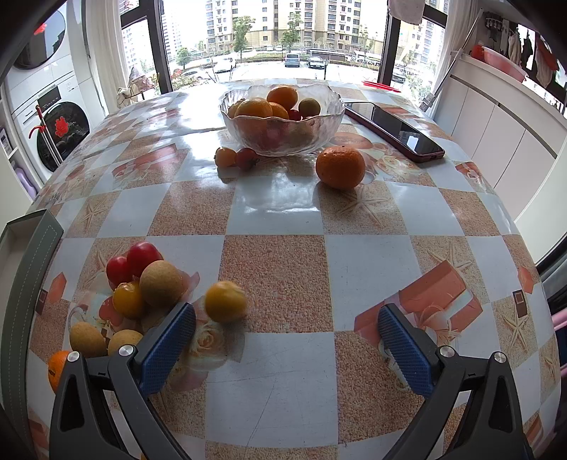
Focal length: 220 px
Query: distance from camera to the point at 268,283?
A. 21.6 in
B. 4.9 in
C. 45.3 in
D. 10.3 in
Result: B
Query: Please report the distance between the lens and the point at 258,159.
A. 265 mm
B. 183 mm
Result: B
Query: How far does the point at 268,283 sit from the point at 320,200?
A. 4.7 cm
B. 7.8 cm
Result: B
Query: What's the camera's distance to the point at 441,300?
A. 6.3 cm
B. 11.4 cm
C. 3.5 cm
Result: B
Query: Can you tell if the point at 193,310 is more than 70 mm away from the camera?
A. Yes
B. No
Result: A
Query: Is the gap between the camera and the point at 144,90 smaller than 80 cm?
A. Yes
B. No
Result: B
